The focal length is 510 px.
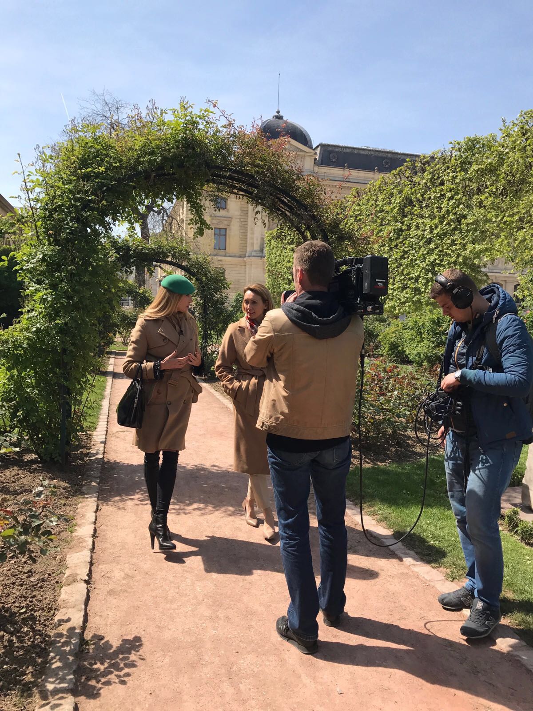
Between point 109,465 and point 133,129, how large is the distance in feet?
12.7

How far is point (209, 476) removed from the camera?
5816 mm

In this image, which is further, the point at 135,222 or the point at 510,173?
the point at 510,173

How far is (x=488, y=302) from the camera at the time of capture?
286cm

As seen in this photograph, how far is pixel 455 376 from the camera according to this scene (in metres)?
2.77

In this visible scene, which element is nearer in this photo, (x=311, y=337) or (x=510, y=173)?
(x=311, y=337)

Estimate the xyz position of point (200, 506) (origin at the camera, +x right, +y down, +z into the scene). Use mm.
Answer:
(-623, 1439, 4844)

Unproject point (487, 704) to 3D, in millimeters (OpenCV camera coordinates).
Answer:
(999, 1578, 2303)

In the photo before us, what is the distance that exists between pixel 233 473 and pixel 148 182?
349 cm

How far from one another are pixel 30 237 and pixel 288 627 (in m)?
4.58

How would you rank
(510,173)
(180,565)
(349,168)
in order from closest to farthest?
(180,565), (510,173), (349,168)

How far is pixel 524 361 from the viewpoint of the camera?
2557mm

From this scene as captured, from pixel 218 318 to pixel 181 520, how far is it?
38.0 feet

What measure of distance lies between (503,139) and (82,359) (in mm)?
14248

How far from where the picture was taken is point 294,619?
2.65 m

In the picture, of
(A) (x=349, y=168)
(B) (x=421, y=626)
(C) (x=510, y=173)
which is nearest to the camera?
(B) (x=421, y=626)

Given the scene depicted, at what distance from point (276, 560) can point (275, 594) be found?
503 millimetres

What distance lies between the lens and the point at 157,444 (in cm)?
378

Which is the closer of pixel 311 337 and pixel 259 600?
pixel 311 337

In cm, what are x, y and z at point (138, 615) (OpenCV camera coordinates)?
(-74, 151, 297)

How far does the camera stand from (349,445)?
2748 mm

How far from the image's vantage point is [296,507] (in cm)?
263

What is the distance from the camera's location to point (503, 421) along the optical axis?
269 cm
